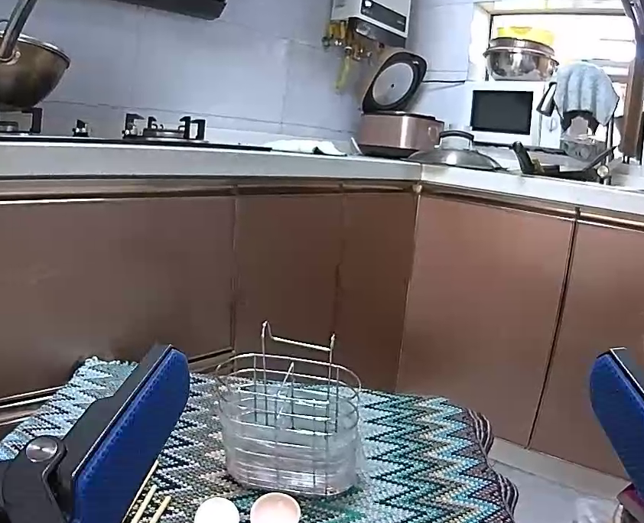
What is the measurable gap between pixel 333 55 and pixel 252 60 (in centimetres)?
38.4

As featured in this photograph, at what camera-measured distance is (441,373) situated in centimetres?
129.3

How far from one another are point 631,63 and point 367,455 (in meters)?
1.463

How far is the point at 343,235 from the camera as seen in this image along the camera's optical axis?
109.0 cm

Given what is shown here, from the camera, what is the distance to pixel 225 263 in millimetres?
865

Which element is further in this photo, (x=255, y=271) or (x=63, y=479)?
(x=255, y=271)

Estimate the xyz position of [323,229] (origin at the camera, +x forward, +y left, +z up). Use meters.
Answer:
(1.036, -0.002, 0.071)

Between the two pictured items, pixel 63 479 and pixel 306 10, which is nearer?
pixel 63 479

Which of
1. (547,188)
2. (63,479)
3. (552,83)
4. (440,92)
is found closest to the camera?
(63,479)

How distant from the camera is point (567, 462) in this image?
3.429 ft

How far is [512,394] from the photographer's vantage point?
3.748 feet

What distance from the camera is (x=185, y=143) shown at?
0.886 metres

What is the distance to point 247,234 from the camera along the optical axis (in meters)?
0.888

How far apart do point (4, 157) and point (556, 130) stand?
5.097ft

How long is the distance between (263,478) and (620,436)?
44.0 cm

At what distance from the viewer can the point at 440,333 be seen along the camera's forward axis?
4.195 feet

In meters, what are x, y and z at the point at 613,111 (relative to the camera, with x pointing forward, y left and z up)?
(1.187, -0.884, 0.449)
